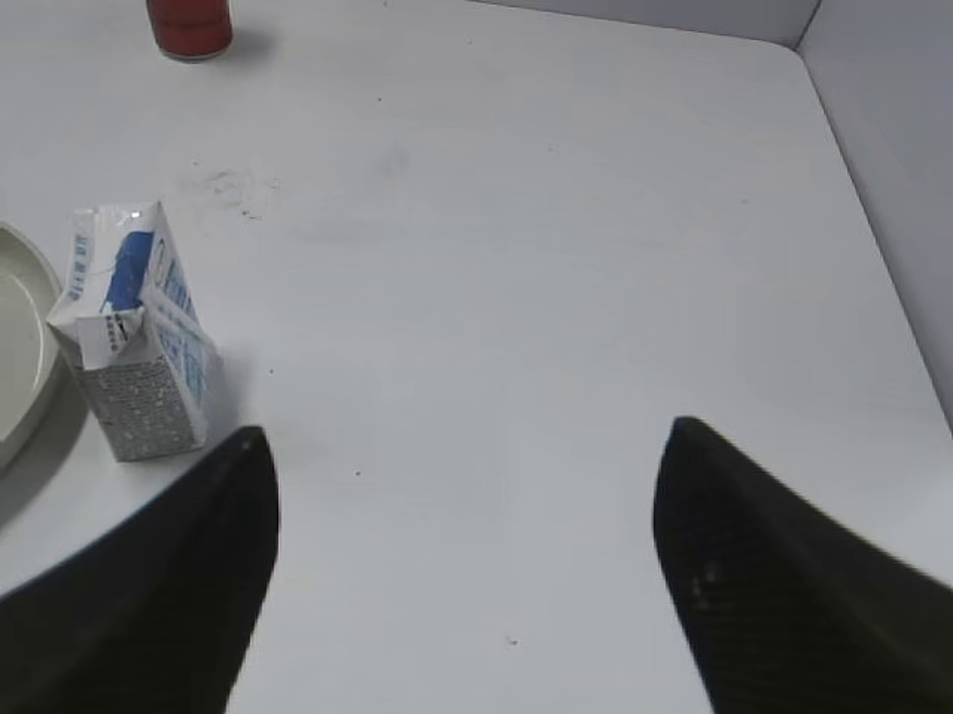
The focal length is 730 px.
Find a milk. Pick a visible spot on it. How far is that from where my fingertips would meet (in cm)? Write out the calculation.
Where the fingertips would meet: at (472, 483), depth ≈ 12.1 cm
Milk: at (130, 344), depth ≈ 29.0 cm
Forward = object depth - fingertip depth = 29.0 - 12.1 = 16.9 cm
Right of the fingertips ≈ -13.7 cm
Down from the fingertips ≈ -2.0 cm
Total distance = sqrt(forward^2 + right^2 + down^2) = sqrt(16.9^2 + (-13.7)^2 + (-2.0)^2) = 21.8 cm
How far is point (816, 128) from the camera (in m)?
0.57
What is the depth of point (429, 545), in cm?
33.7
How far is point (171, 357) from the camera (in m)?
0.31
